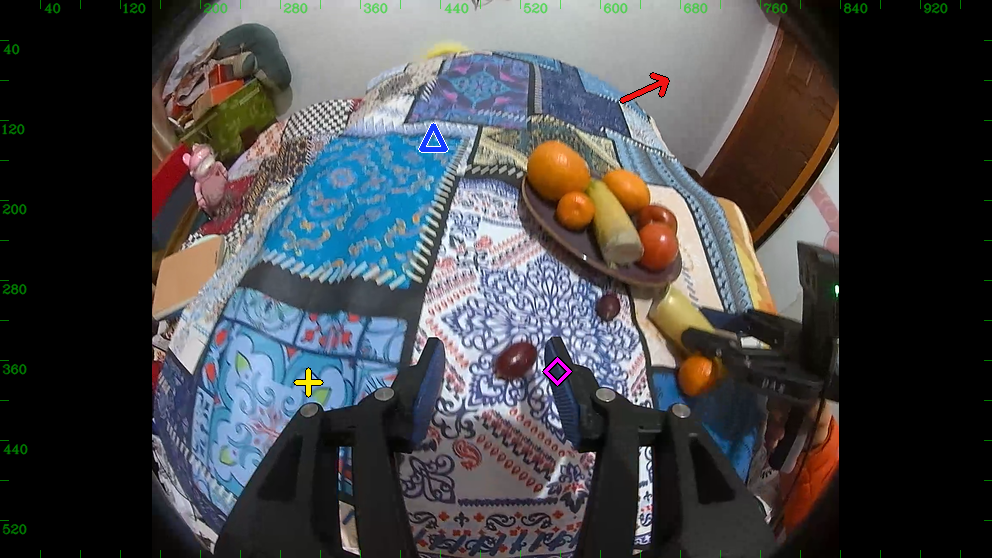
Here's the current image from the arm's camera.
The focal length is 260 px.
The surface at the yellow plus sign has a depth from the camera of 13 centimeters.
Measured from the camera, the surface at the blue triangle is 33 centimeters away.
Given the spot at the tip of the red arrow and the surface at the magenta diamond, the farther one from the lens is the spot at the tip of the red arrow.
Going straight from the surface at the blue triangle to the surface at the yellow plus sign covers 33 centimeters.
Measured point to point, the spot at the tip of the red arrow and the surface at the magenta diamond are 190 centimeters apart.
